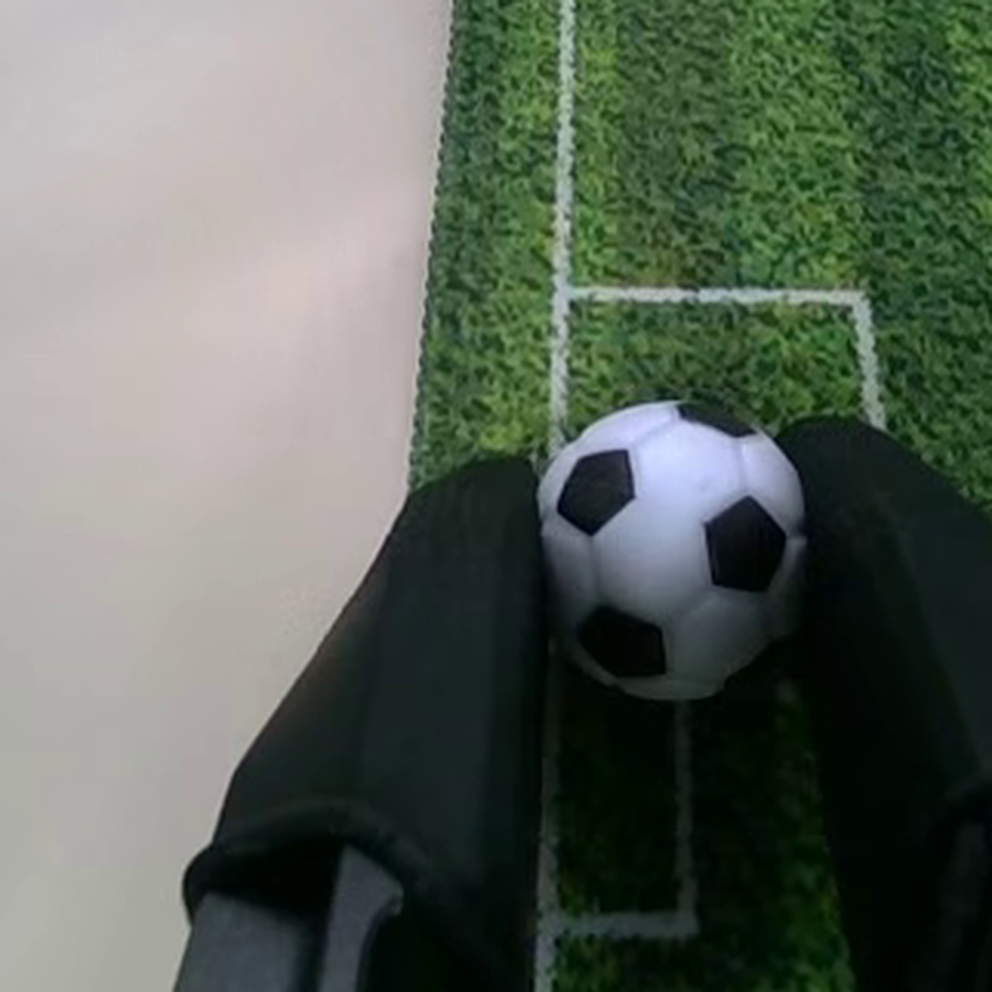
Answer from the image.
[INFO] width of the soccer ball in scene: 1.8 cm
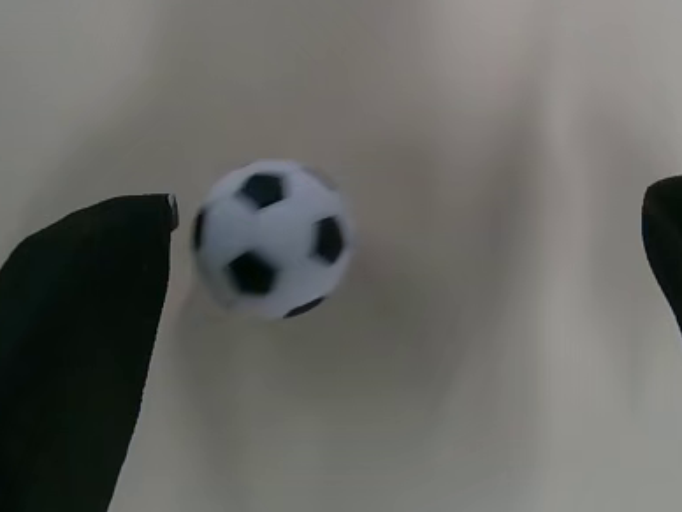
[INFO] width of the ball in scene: 2.2 cm
